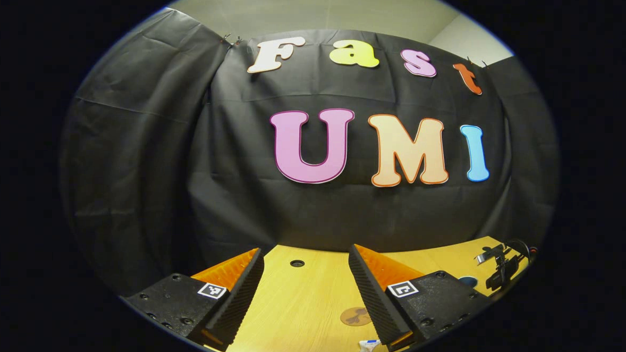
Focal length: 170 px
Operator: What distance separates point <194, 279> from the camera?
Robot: 63 mm.
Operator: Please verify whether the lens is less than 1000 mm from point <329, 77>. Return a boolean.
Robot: true
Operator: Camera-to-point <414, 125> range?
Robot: I'd say 553 mm.
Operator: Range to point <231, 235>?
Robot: About 634 mm.
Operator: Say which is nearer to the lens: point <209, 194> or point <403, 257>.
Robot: Point <403, 257>, by the look of it.
